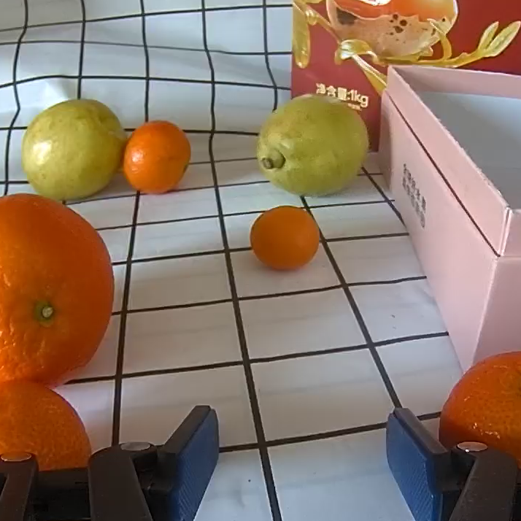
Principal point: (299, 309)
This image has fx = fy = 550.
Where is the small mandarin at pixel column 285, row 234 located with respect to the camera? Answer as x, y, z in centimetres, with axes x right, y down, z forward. (-0.4, -2.5, 23.4)
